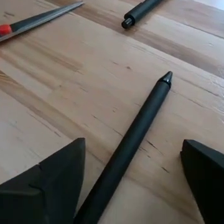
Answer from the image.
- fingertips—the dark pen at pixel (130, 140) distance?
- Approximately 0.2 inches.
